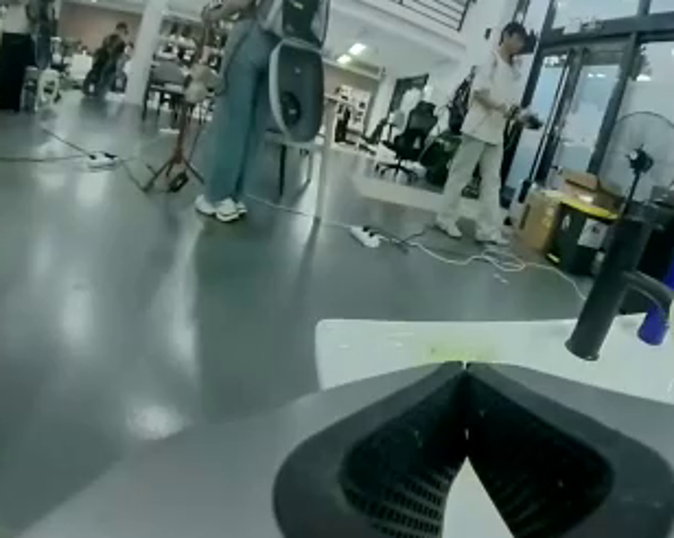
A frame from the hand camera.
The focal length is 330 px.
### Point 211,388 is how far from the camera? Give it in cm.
89.7cm

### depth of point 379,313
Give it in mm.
1340mm

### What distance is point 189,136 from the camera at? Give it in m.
3.692m

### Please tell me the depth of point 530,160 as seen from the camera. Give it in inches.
144.4in

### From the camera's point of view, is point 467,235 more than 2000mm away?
Yes

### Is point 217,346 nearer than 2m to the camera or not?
Yes

